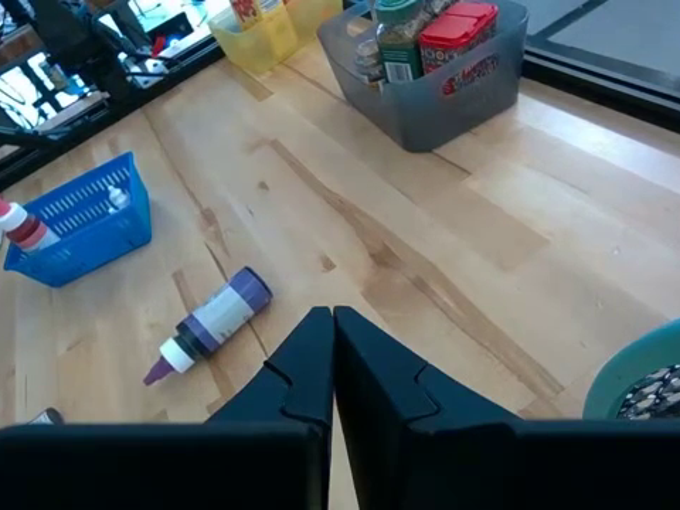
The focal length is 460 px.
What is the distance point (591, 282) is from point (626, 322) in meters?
0.034

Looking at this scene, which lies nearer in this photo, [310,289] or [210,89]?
[310,289]

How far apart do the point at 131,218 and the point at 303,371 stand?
438 mm

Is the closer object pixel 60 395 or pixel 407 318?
pixel 407 318

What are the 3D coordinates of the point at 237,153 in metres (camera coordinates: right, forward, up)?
(-0.125, 0.546, 0.123)

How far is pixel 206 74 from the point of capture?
2.394 feet

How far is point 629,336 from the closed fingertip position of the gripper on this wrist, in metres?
0.251

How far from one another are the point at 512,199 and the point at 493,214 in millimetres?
21

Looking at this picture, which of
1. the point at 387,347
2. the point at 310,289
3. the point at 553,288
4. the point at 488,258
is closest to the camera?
the point at 387,347

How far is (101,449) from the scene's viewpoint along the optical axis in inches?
1.27

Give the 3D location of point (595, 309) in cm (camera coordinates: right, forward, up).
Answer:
(16.2, 30.5, -3.5)

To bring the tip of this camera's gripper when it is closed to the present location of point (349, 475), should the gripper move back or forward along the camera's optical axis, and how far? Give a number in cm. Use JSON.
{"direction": "forward", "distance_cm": 17.0}

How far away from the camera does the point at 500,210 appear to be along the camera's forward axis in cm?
37.8

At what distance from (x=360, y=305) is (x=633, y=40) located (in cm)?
190.9

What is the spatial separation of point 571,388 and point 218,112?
1.772 feet

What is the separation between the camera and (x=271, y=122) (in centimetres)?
56.8

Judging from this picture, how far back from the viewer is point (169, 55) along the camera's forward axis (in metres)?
0.780

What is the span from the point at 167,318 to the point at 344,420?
35.2cm

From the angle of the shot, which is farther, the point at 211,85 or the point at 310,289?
the point at 211,85

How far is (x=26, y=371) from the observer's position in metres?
0.413

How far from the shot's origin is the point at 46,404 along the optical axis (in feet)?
1.242

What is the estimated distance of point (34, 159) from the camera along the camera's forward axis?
0.695 metres

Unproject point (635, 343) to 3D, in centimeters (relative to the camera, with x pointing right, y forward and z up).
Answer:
(10.5, 17.3, -3.2)

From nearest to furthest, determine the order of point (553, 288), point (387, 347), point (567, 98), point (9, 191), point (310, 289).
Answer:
point (387, 347) < point (553, 288) < point (310, 289) < point (567, 98) < point (9, 191)

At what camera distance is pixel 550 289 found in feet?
1.058

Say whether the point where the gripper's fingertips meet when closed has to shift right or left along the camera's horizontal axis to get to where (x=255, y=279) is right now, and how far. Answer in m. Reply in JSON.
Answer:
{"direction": "left", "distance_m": 0.069}

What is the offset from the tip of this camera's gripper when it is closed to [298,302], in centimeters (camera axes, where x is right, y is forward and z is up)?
(-3.6, 26.5, -2.0)
